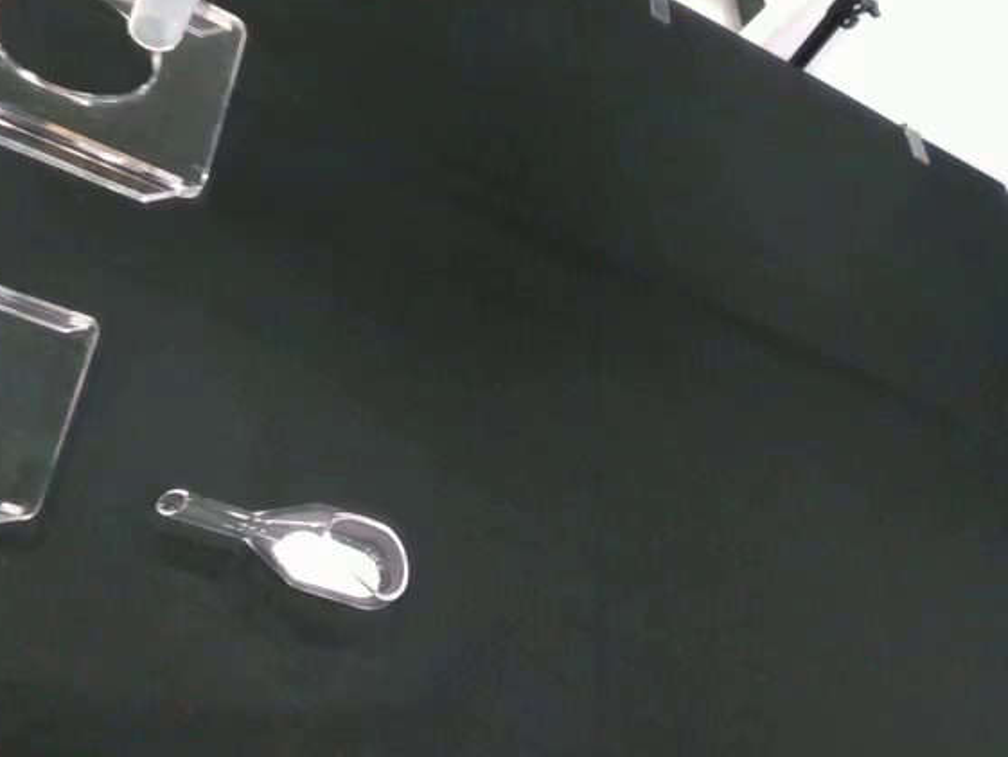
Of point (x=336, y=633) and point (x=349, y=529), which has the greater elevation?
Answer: Point (x=349, y=529) is higher.
